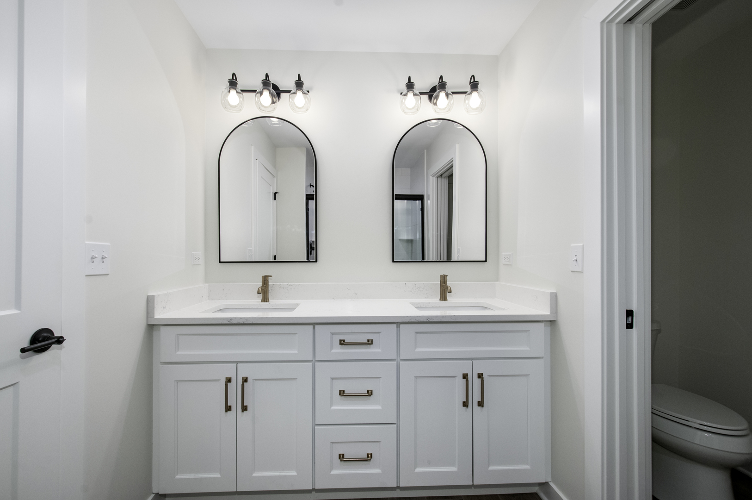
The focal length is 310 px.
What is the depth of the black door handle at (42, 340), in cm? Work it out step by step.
Endpoints: (22, 353), (59, 336)
Physical span ~ 11.3 cm
Span in pixels = sqrt((59 - 22)**2 + (353 - 336)**2) = 41 px
Distance from the camera = focal length * physical span / span in pixels = 310 * 11.3 / 41 = 85.4 cm
